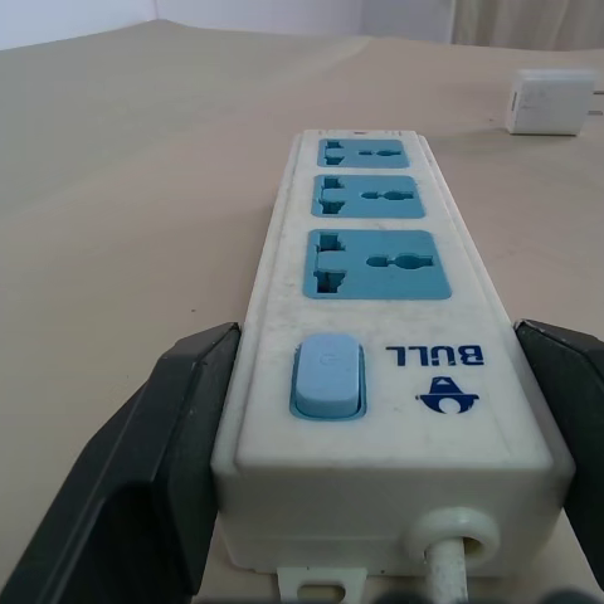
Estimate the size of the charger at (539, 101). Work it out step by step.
Real size: about 4.8 cm
Opposite edges: (511, 101), (592, 101)
Apparent size = 592 - 511 = 81 px
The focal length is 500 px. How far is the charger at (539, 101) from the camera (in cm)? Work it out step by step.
Depth = focal length * real size / apparent size = 500 * 4.8 / 81 = 29.6 cm
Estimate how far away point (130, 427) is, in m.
0.067
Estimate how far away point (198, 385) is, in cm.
7.5
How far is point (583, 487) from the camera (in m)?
0.073
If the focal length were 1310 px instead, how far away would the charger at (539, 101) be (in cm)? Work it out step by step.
Depth = focal length * real size / apparent size = 1310 * 4.8 / 81 = 77.6 cm
